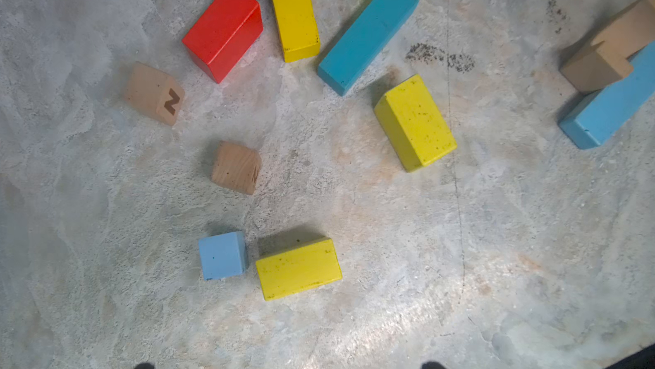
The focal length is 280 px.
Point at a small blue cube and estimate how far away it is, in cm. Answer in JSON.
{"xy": [224, 259], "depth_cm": 20.1}
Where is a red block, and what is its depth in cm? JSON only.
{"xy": [227, 29], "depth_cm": 20.5}
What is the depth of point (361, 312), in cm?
22.7
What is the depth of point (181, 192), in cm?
23.3
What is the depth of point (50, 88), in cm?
23.8
